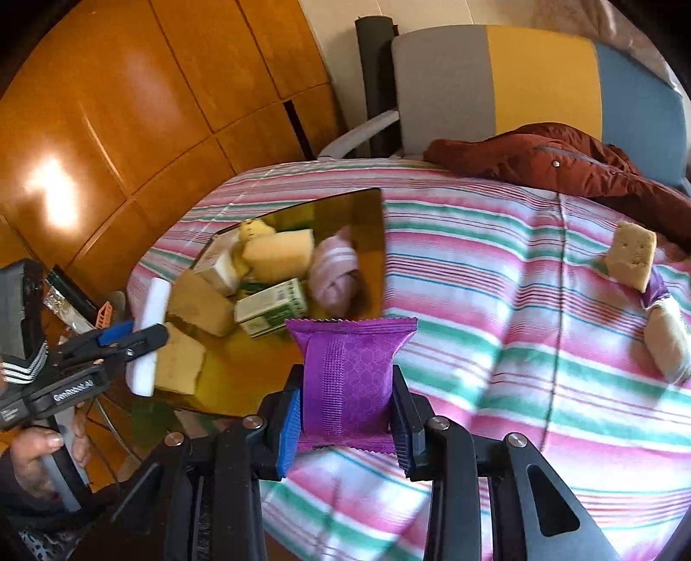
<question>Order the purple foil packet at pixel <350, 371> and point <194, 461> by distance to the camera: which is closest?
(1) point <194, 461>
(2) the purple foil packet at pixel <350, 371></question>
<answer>1</answer>
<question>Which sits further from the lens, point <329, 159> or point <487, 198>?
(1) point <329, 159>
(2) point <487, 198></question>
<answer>1</answer>
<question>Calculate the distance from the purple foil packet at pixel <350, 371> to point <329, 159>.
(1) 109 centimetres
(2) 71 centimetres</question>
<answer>2</answer>
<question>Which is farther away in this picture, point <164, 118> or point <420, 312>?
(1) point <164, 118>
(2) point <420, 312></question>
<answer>1</answer>
